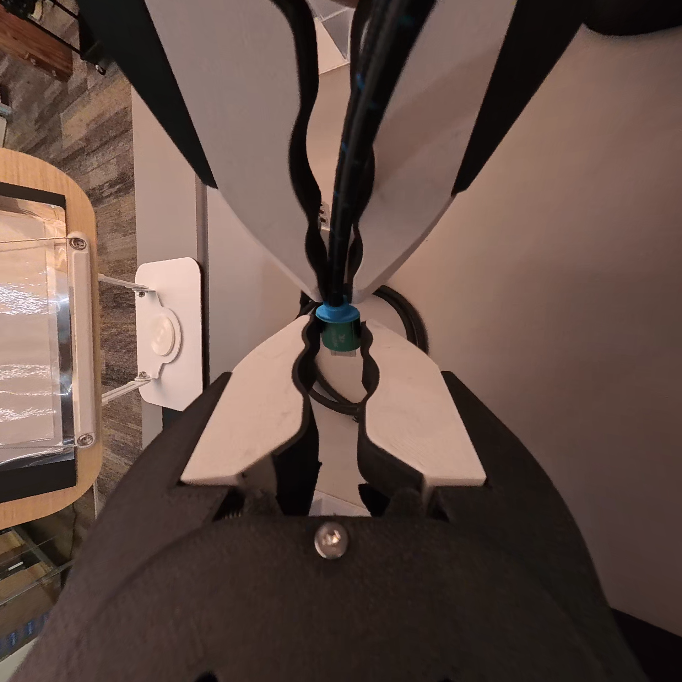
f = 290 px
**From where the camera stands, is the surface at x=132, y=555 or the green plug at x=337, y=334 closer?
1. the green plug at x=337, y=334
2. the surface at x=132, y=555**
2

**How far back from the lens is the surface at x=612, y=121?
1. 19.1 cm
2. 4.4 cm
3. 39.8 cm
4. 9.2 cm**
1

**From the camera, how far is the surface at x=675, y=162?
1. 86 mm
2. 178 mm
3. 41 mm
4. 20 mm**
2

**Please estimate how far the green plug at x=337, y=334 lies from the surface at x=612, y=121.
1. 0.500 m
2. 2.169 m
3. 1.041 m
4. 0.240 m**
4

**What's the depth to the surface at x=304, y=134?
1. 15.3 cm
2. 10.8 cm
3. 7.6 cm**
3

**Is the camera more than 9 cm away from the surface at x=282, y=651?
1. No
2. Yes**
1

